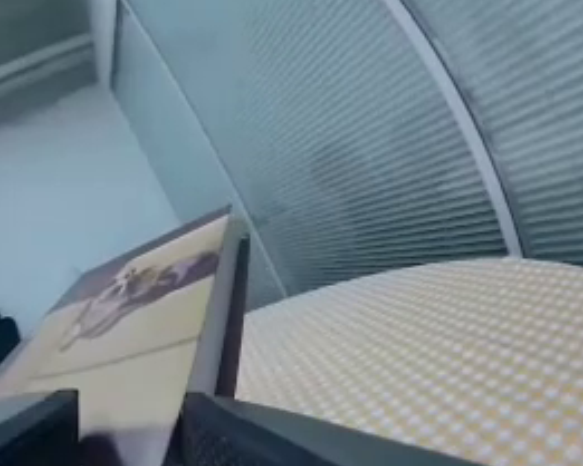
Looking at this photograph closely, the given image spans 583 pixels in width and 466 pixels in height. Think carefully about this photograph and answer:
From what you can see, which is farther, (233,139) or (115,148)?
(115,148)

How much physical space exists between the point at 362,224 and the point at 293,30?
598mm

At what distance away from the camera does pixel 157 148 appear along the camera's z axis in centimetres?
219.2

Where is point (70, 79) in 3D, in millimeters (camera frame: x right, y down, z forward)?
(-1839, -1440, 2407)

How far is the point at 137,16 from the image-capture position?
149.2 centimetres

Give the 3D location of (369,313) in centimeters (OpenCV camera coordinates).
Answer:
(13.6, 13.3, 61.2)

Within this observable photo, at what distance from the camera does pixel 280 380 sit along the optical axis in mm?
501

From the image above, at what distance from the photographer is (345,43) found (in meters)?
0.84

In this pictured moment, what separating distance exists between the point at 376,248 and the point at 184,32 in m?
1.14

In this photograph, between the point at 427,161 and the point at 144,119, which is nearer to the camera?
the point at 427,161

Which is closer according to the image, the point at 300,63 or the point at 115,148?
the point at 300,63

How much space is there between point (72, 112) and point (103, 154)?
0.51 m

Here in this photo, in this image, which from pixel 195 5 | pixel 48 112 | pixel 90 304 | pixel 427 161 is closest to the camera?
pixel 90 304

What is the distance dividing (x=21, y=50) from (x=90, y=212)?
1.68m

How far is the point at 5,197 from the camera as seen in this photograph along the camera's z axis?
203.3cm

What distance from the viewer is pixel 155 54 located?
1.57m

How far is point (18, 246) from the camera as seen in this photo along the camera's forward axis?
6.747 ft

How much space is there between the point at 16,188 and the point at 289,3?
250.9 centimetres

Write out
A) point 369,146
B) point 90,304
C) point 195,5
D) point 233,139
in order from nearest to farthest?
point 90,304 → point 369,146 → point 195,5 → point 233,139

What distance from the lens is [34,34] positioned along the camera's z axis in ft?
6.83

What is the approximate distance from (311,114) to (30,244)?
93.09 inches

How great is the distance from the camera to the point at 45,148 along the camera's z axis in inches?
88.09

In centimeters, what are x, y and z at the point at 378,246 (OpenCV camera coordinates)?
(26.3, 4.0, 110.3)
